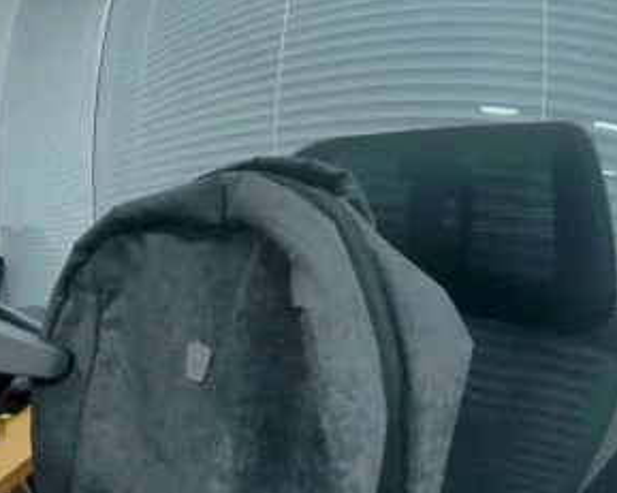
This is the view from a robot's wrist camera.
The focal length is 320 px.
1. Need the closer of the surface at (109, 201) and the surface at (408, 184) to the camera.
The nearer one is the surface at (408, 184).
2. I need to know: is the surface at (259, 150) nearer the camera than the surface at (191, 282) is? True or false?
False
3. Has the surface at (88, 212) got more than 150 centimeters of space between it and the camera? True or false?
False
4. Give me the depth of the surface at (265, 65).
Roughly 52.8 centimeters from the viewpoint.
5. I'd like the distance from the camera to the surface at (393, 201).
Maybe 30.8 centimeters.
6. Taking depth into account, what's the distance between the surface at (88, 212) and the surface at (265, 65)?
About 57.2 centimeters, straight-line.
7. What's the length of the vector from the surface at (191, 282) to the surface at (393, 201)?
It comes to 20.1 centimeters.
